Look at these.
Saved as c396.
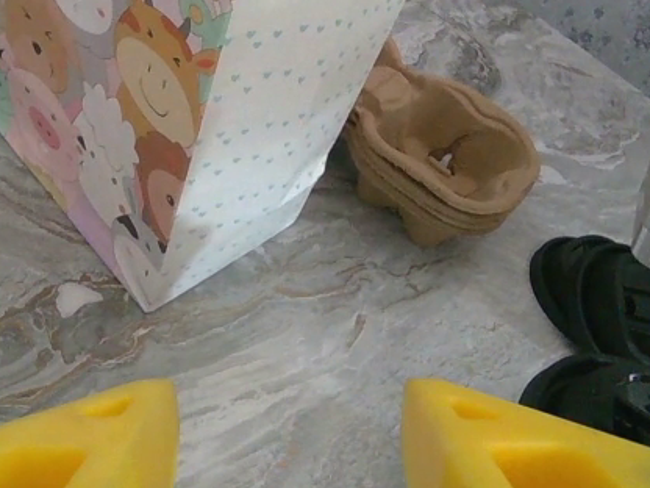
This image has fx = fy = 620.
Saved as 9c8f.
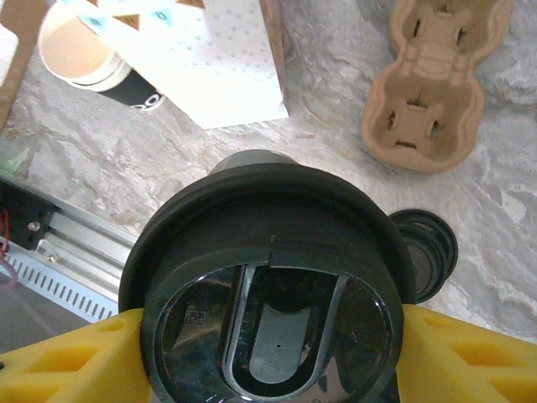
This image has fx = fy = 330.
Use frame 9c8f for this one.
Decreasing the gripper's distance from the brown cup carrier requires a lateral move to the right.
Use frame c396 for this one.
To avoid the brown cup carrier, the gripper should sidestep left.
